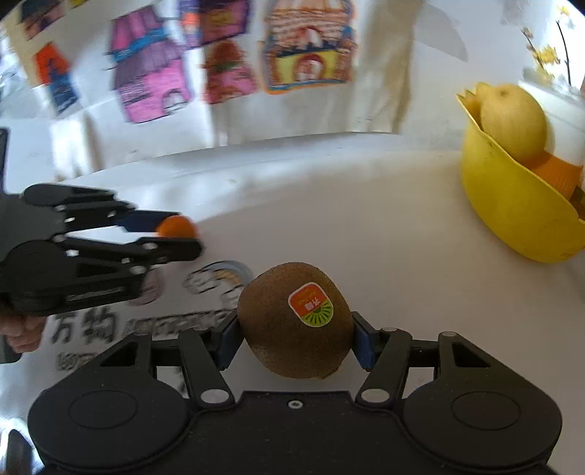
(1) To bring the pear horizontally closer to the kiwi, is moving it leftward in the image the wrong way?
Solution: no
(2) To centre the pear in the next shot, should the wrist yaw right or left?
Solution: right
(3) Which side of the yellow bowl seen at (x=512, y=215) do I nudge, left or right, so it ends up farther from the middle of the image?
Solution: left
